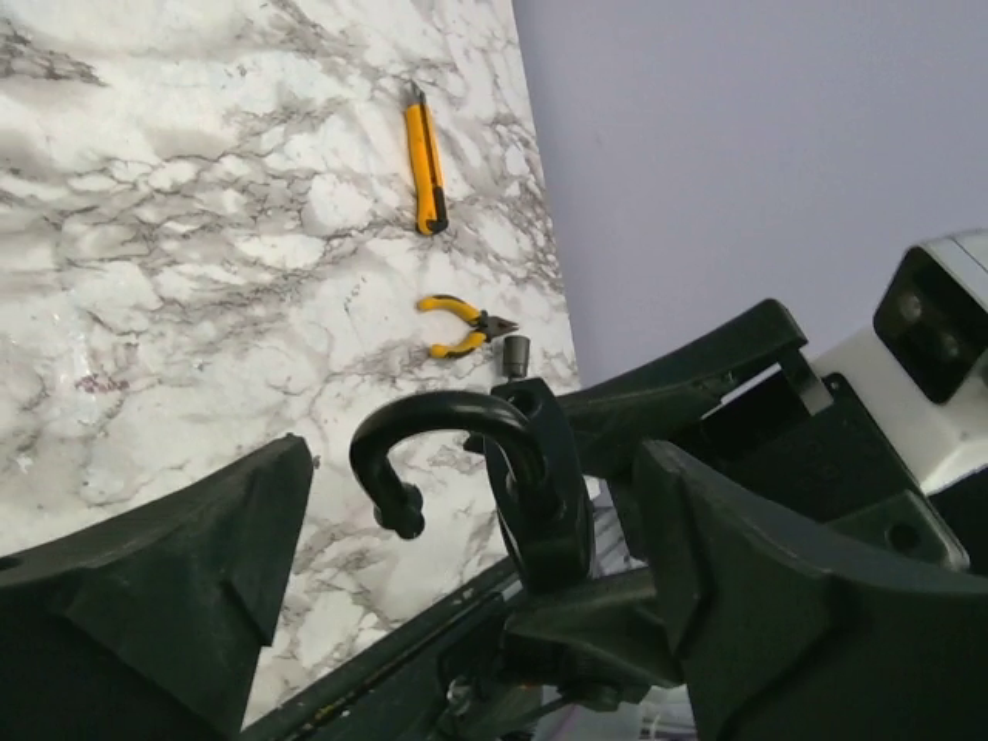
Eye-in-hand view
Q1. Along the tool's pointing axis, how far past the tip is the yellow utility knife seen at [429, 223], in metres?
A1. ~0.382 m

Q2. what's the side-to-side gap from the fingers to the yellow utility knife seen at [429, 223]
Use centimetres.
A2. Left 5.6 cm

